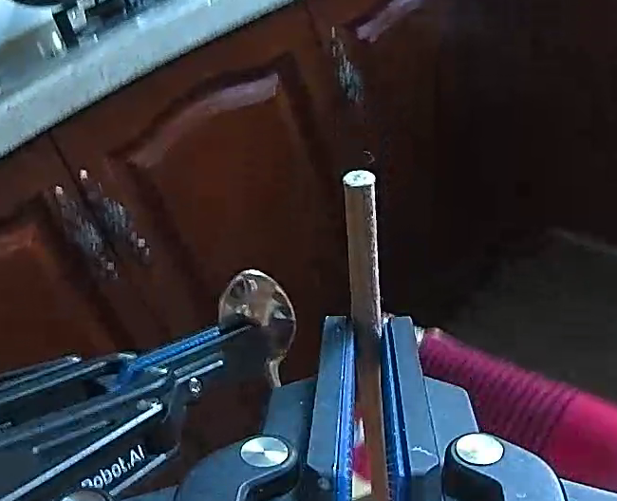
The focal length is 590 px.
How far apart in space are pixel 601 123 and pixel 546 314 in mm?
388

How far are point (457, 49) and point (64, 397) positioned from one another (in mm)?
941

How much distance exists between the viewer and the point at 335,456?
0.267ft

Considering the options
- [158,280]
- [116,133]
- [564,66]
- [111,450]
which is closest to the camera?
[111,450]

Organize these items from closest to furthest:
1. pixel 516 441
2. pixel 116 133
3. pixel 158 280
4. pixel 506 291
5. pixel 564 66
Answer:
pixel 516 441 < pixel 116 133 < pixel 158 280 < pixel 564 66 < pixel 506 291

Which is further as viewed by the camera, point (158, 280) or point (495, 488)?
point (158, 280)

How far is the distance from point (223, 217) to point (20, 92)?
33.0cm

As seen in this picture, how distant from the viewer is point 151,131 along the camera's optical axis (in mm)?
715

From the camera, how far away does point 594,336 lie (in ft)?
3.286

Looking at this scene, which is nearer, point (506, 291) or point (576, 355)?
point (576, 355)

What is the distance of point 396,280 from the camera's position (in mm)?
1059

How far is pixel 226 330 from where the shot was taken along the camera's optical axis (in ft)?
0.713

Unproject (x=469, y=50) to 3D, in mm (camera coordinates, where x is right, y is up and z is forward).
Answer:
(290, 360, 988)

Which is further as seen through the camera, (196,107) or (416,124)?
(416,124)

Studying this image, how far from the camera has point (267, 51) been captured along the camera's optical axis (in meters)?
0.767

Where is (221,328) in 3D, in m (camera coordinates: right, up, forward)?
(-0.033, -0.030, 0.220)

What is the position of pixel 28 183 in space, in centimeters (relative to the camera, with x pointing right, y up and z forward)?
(-33.8, 7.3, 64.4)

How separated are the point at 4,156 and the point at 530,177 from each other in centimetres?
100.0

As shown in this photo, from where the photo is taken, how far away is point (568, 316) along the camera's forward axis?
106.4 cm

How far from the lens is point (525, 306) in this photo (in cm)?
112.4

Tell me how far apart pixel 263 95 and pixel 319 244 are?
0.259 metres

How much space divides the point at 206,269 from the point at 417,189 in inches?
16.18

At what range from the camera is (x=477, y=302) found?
1.175 m
